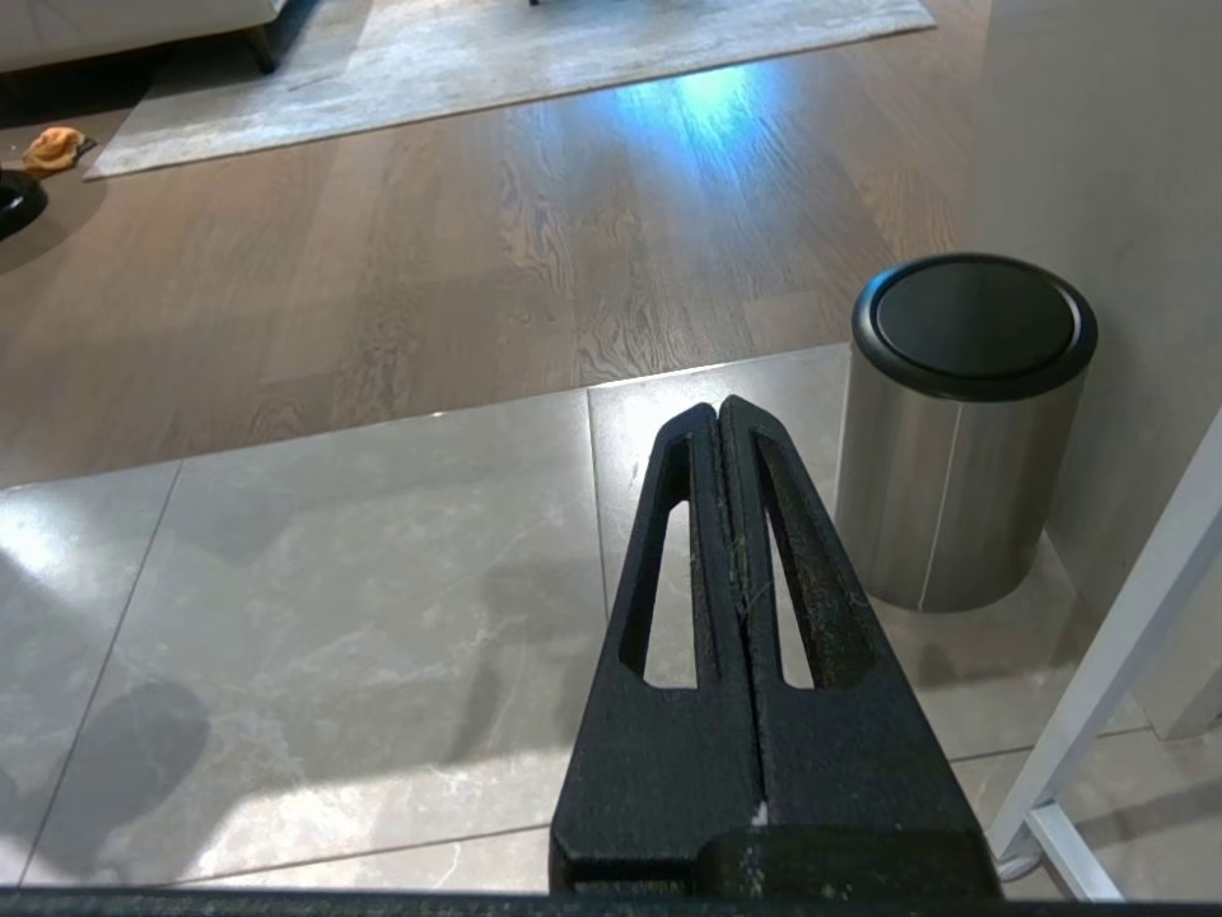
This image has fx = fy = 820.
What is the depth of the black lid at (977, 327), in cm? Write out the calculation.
True size ≈ 19.5 cm
Edge pixels: (853, 327), (1095, 327)
Apparent size = 1095 − 853 = 242 px
Depth = focal length × true size ÷ apparent size = 820 × 19.5 ÷ 242 = 66.1 cm
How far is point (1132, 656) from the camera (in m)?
0.43
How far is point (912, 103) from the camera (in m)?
1.53
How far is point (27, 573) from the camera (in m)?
1.03
